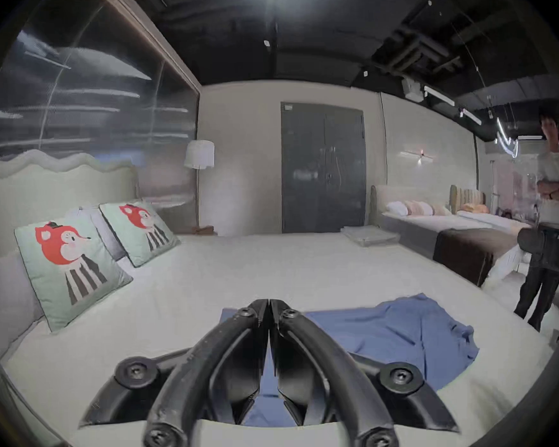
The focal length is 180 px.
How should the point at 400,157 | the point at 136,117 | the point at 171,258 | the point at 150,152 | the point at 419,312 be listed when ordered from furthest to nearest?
1. the point at 400,157
2. the point at 150,152
3. the point at 136,117
4. the point at 171,258
5. the point at 419,312

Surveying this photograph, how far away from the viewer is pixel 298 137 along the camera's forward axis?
265.0cm

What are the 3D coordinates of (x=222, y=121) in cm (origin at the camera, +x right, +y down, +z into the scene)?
(-91.0, -164.6, 253.7)

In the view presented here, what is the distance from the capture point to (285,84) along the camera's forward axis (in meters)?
2.47

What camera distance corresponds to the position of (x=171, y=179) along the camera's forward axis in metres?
1.91

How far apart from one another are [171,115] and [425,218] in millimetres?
3681

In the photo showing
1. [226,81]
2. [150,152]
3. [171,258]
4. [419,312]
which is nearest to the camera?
[419,312]

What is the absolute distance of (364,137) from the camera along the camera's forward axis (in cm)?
268.7

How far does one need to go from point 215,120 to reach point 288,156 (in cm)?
134.4

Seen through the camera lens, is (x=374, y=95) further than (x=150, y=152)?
Yes

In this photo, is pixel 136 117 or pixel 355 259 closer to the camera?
pixel 355 259

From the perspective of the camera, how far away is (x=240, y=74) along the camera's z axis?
238.9 centimetres

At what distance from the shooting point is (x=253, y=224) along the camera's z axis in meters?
2.85

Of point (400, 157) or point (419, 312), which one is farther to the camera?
point (400, 157)

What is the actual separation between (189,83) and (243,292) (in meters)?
3.06

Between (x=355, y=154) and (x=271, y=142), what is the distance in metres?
1.40

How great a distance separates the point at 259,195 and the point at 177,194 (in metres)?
1.22

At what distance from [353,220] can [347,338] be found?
9.354 feet

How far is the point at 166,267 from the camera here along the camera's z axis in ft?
2.31

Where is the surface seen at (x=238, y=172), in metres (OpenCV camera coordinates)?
(-0.641, -0.788, 2.695)

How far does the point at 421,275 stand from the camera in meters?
0.59

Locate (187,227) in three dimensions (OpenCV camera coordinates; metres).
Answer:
(-1.272, 0.053, 2.285)

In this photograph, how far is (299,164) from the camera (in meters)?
2.73
